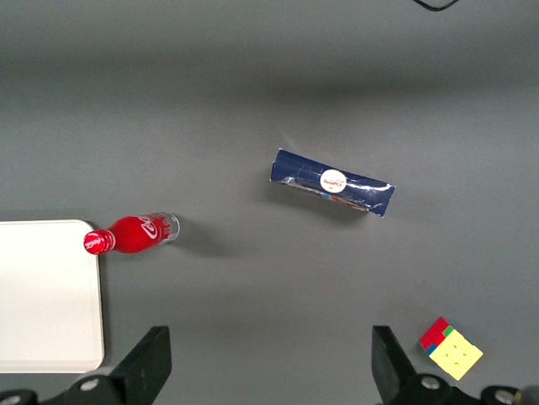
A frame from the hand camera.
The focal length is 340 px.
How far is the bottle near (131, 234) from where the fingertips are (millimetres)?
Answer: 354
